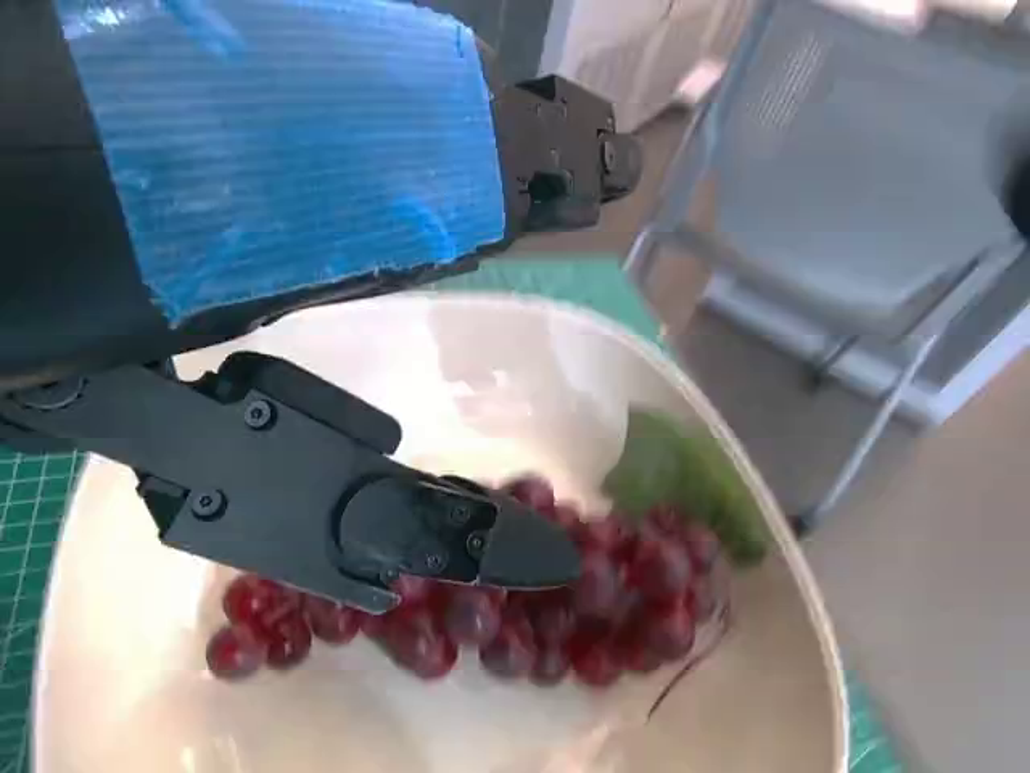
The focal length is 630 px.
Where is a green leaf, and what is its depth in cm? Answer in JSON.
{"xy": [670, 466], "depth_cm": 27.5}
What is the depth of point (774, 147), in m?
0.942
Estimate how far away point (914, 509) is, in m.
1.496
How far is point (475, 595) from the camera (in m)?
0.210
